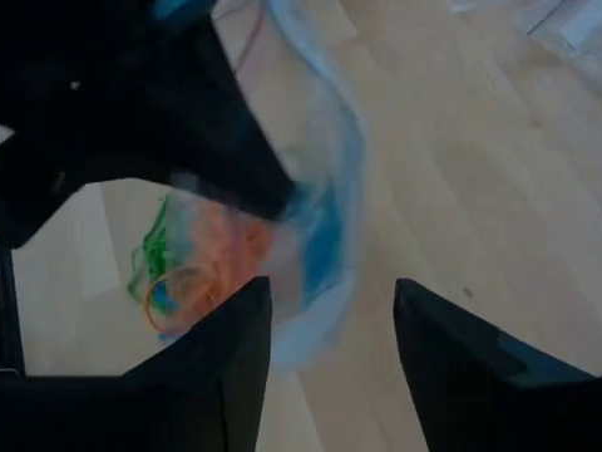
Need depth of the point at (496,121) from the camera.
That's 337 millimetres.
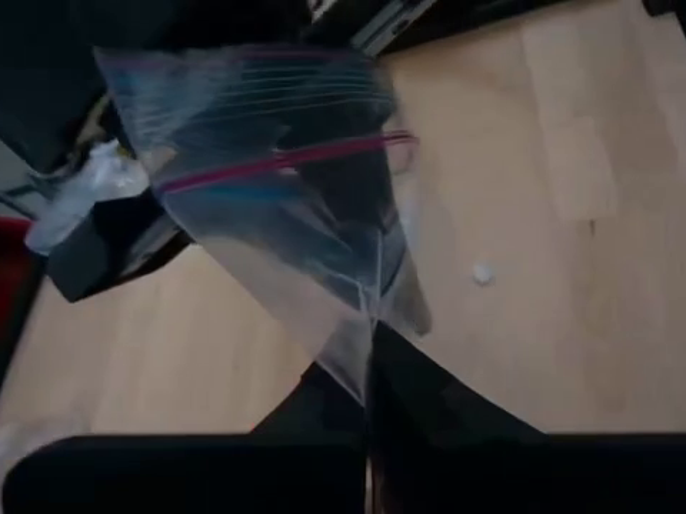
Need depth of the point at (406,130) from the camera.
That's 460 millimetres.
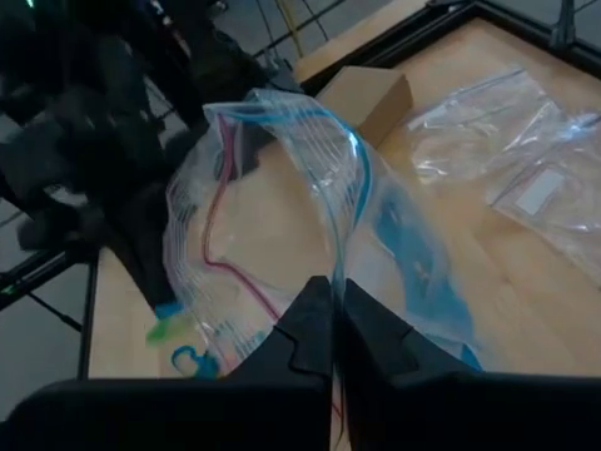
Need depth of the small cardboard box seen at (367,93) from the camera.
That's 532 millimetres.
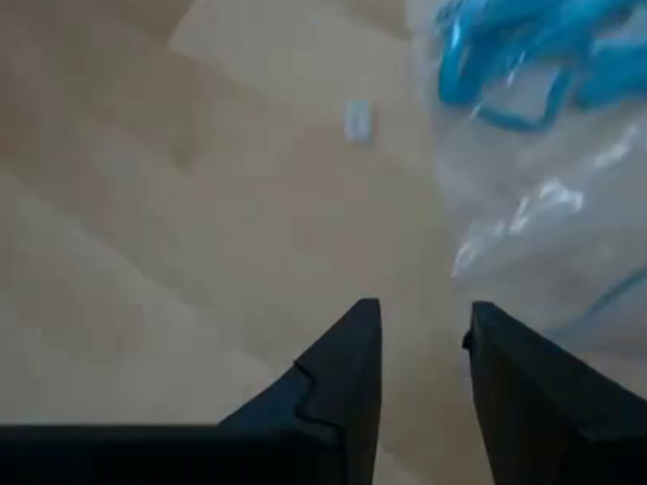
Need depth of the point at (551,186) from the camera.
That's 159 millimetres.
